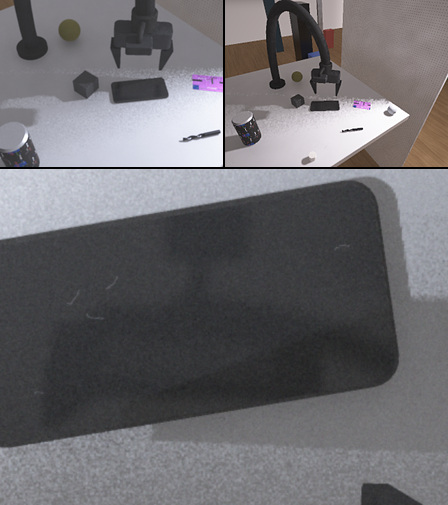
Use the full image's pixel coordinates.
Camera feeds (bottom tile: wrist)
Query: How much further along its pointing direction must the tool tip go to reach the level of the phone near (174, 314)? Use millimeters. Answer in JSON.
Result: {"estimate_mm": 34}
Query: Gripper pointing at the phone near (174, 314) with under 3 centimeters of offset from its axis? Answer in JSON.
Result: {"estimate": false}
